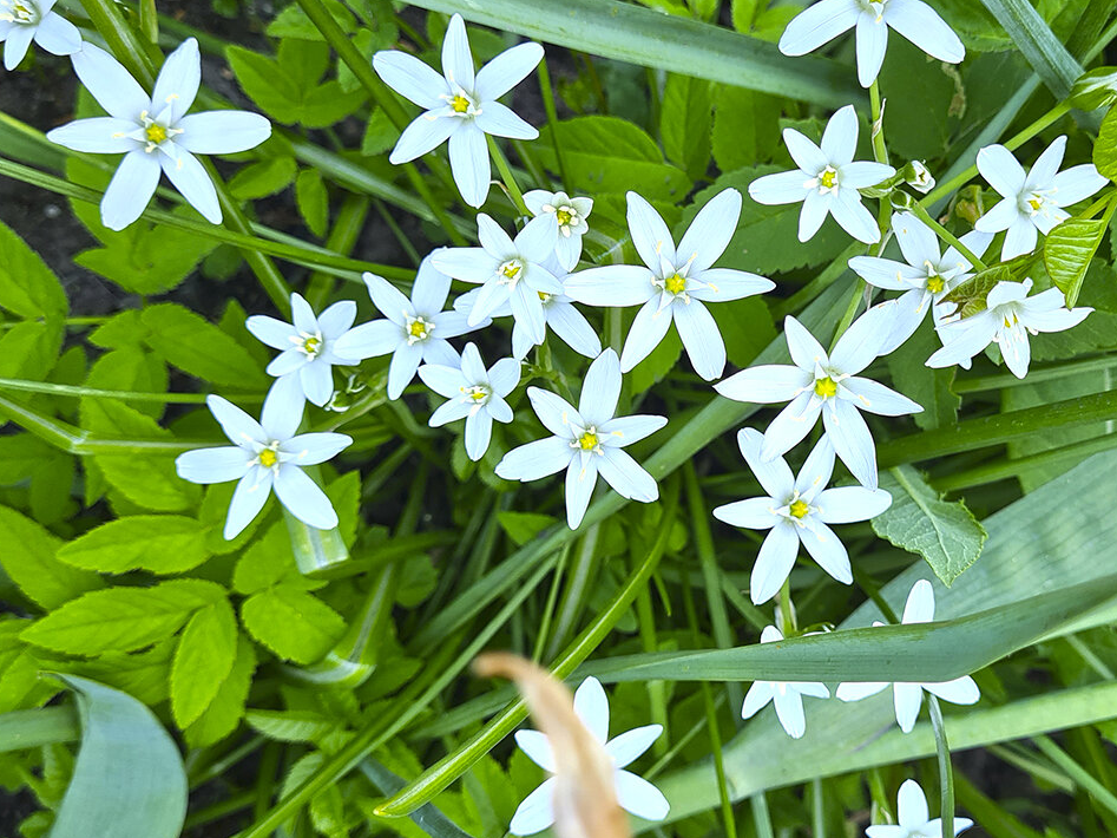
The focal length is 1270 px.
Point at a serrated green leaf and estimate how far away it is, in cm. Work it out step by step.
Location: (140, 545)
Edges: (58, 551), (209, 539)
Span in pixels = sqrt((209 - 58)^2 + (551 - 539)^2) = 151 px
True span: about 3.0 cm
Distance = focal length * true span / span in pixels = 1270 * 3.0 / 151 = 25.2 cm
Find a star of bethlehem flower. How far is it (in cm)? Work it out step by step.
Location: (156, 132)
Edges: (74, 67), (261, 143)
Span in pixels = sqrt((261 - 74)^2 + (143 - 67)^2) = 202 px
True span: about 3.6 cm
Distance = focal length * true span / span in pixels = 1270 * 3.6 / 202 = 22.6 cm
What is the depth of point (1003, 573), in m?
0.28
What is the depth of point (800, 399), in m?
0.23
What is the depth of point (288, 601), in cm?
26.3
